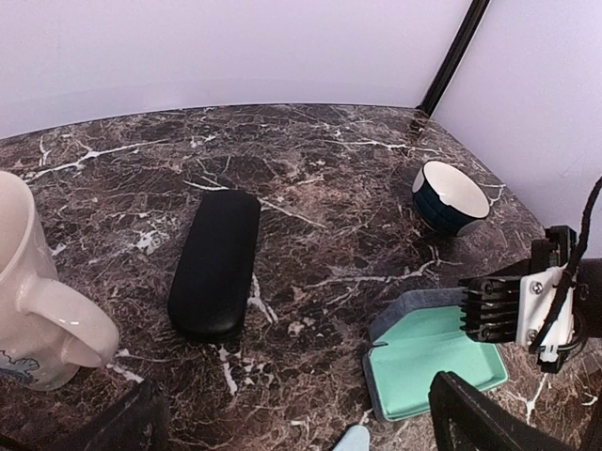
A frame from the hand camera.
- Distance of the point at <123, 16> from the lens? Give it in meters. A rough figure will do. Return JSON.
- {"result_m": 0.33}
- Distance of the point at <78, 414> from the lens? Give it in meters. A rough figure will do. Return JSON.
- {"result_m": 0.17}
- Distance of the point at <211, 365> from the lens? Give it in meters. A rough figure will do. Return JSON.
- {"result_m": 0.23}
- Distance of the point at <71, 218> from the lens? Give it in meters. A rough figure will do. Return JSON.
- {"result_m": 0.28}
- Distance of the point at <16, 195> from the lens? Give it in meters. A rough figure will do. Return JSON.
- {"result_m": 0.13}
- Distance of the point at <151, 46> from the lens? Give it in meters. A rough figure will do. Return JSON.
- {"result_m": 0.38}
